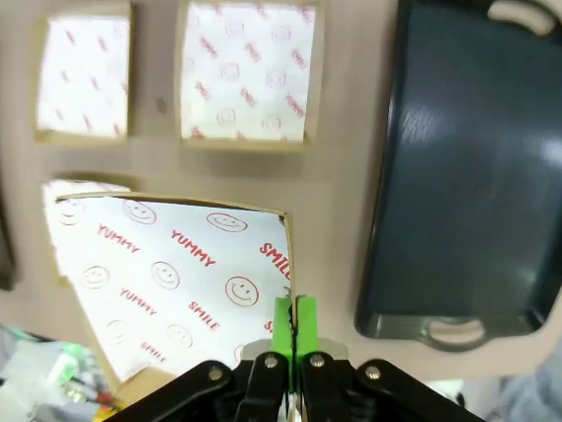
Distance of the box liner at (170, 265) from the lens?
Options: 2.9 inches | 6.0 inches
6.0 inches
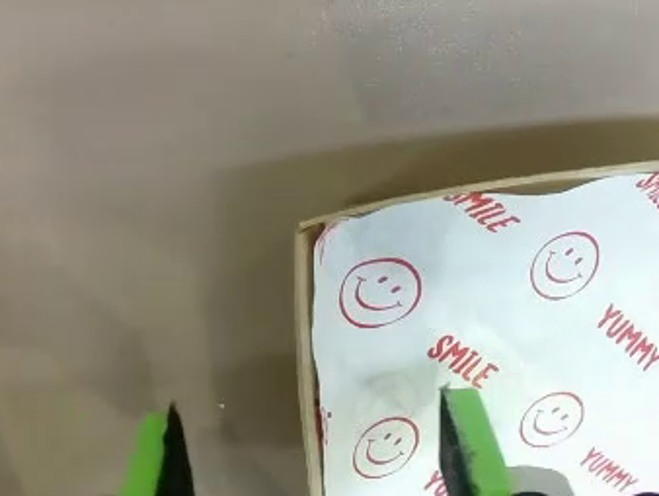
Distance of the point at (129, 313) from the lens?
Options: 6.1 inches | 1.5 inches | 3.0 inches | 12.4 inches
6.1 inches
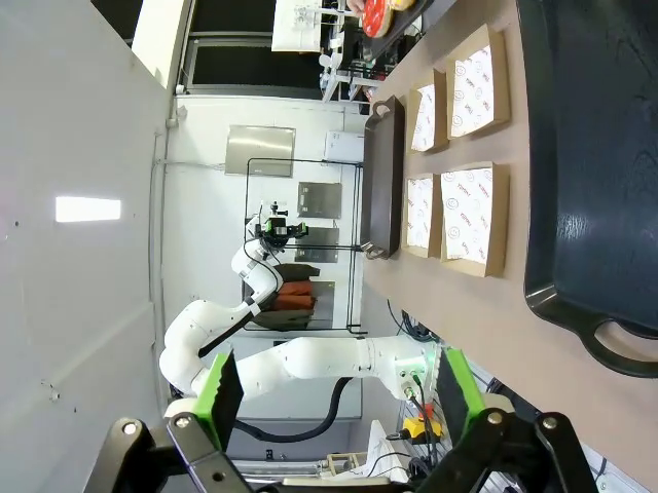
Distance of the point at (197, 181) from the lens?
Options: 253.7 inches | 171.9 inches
171.9 inches
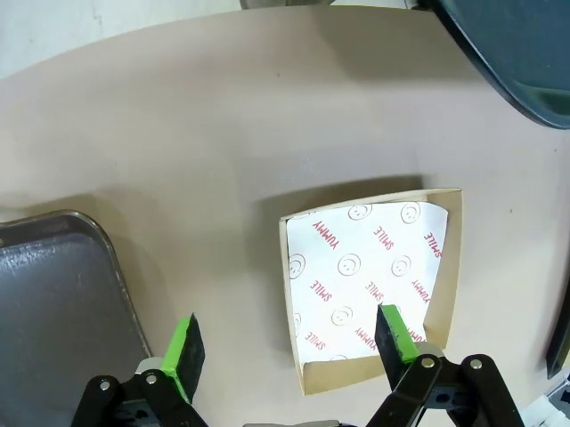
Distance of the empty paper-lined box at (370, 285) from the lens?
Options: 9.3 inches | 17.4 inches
9.3 inches
